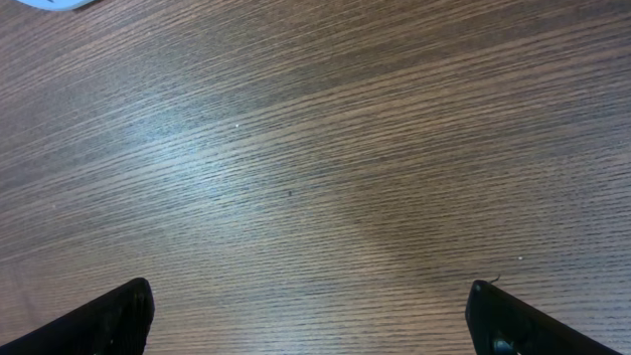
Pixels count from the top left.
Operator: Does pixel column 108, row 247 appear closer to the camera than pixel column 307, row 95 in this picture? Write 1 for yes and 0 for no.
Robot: 0
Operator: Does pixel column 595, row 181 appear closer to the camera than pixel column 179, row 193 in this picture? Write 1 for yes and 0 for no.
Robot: 1
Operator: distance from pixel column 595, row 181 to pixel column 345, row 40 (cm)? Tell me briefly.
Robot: Somewhere around 12.1 cm.
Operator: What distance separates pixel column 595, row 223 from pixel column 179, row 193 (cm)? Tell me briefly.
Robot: Around 20.0 cm.
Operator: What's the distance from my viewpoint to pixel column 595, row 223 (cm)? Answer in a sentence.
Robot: The camera is 13.6 cm from pixel column 595, row 223.
